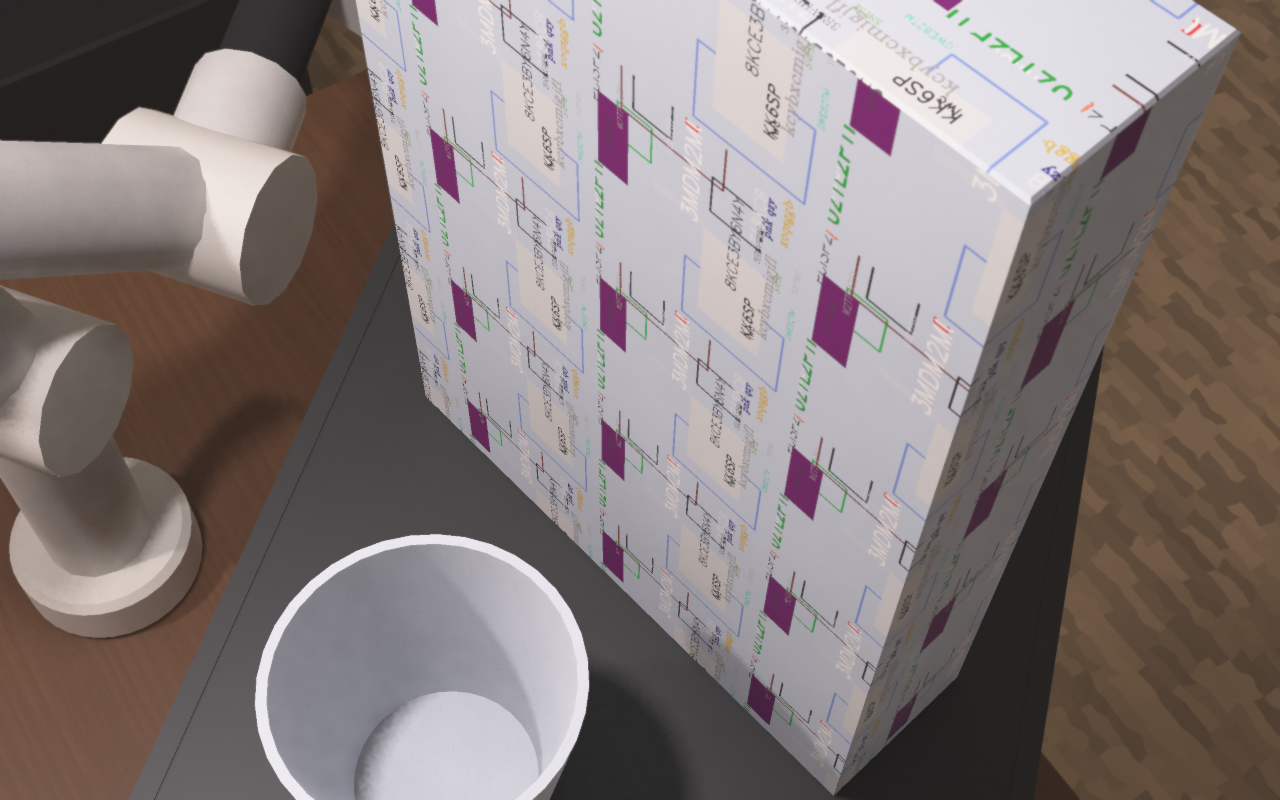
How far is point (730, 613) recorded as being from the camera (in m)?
0.487

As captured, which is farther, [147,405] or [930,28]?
[147,405]

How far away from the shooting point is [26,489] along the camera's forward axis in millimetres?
766

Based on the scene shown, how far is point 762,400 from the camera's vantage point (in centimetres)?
38.8

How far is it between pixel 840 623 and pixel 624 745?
119 mm

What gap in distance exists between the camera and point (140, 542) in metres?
0.845

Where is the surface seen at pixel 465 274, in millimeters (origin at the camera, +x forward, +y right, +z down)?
(487, -51, -37)

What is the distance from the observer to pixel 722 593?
0.482 meters

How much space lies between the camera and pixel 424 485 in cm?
57.1

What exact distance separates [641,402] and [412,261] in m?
0.110

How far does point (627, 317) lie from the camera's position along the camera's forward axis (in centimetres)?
41.8

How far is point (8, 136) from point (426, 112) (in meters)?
1.230

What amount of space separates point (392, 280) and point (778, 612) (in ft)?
0.757

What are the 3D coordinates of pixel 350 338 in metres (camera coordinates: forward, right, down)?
(0.603, -0.105, -0.022)

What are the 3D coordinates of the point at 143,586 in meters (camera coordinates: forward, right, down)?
(0.839, -0.251, 0.094)

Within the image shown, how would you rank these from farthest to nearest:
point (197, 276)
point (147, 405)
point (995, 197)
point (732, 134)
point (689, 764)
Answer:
point (147, 405) > point (197, 276) > point (689, 764) > point (732, 134) > point (995, 197)

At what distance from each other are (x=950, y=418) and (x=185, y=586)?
2.044 ft

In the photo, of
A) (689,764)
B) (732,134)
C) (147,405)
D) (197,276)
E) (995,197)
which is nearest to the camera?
(995,197)

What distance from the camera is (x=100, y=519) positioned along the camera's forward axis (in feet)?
2.635

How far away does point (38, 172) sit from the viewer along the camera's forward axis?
2.078 feet

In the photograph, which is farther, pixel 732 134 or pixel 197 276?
pixel 197 276

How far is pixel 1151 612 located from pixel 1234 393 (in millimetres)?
309
